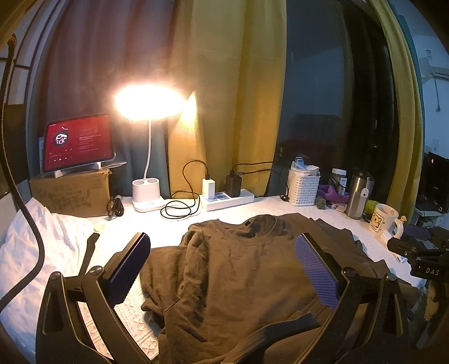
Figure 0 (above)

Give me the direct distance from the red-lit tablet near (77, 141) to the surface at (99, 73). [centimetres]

22.8 cm.

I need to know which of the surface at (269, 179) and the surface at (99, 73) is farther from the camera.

The surface at (269, 179).

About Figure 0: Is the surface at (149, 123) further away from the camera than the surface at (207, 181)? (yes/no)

No.

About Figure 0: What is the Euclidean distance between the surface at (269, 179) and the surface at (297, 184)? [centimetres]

11.1 cm.

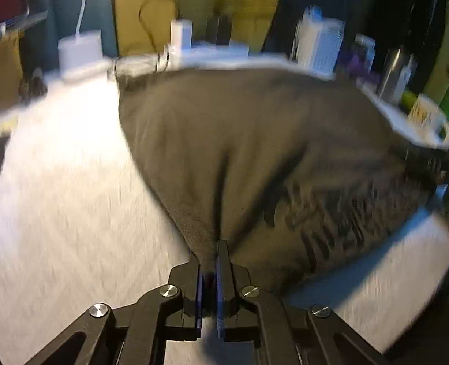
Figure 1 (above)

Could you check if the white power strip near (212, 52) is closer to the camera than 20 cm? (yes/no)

No.

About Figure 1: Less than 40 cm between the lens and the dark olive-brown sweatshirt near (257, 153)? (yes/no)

Yes.

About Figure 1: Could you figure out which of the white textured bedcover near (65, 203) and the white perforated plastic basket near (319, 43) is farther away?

The white perforated plastic basket.

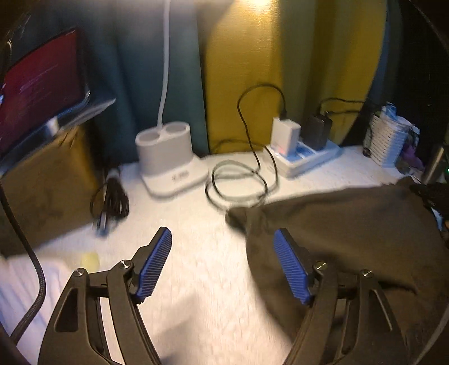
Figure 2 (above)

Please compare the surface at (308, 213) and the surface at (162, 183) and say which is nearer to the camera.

The surface at (308, 213).

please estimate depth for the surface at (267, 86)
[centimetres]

23.5 cm.

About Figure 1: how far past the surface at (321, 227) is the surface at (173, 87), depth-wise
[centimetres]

11.6 cm.

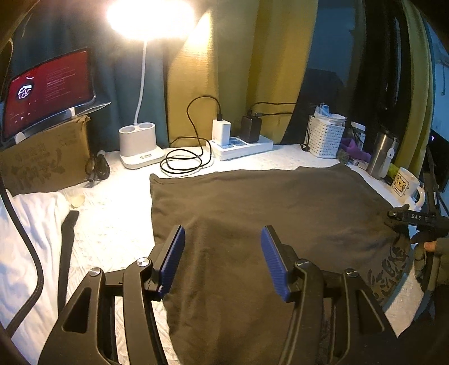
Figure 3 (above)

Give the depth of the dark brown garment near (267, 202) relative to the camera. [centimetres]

28.1 cm.

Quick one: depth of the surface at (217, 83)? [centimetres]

34.8 cm.

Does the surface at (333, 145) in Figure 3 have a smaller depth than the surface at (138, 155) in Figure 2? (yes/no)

No.

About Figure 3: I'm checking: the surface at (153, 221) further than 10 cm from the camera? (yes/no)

Yes.

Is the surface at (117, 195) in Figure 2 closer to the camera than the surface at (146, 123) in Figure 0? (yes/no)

Yes.

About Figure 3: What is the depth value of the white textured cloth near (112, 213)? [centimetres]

22.7 cm.

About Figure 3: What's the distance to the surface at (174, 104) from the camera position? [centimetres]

37.4 cm.

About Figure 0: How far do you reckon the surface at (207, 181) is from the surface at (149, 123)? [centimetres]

25.7 cm.

